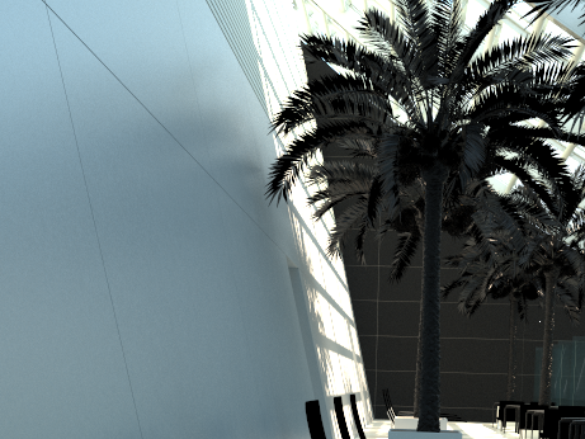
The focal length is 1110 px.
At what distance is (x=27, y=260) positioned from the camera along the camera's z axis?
16.3ft

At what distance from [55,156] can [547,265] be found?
916 inches

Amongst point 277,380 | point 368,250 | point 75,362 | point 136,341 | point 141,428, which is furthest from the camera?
point 368,250

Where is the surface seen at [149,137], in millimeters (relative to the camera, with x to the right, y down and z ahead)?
(-1015, -547, 8508)

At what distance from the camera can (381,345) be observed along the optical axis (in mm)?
39798

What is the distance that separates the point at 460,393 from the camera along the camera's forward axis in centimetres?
3926

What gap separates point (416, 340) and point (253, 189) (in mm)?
25679

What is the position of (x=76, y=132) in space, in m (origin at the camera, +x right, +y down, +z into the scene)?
(-1.15, -0.43, 6.42)

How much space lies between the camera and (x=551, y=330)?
92.0 feet

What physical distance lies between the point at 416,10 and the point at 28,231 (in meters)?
10.4

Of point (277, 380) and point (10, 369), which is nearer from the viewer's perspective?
point (10, 369)

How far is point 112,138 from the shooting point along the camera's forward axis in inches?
286

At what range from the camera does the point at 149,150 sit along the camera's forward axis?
27.5 feet

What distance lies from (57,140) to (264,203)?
33.0 ft

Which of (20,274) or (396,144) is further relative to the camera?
(396,144)

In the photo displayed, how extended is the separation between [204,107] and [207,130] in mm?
312

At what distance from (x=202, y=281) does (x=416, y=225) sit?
510 inches

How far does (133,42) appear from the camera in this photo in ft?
28.9

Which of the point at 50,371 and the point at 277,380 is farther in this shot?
the point at 277,380

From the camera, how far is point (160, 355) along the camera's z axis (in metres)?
7.08

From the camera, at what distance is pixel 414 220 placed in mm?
21923

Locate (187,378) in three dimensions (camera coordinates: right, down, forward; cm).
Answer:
(-74, 107, 774)

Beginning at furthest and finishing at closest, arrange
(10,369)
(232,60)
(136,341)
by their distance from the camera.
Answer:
(232,60) → (136,341) → (10,369)
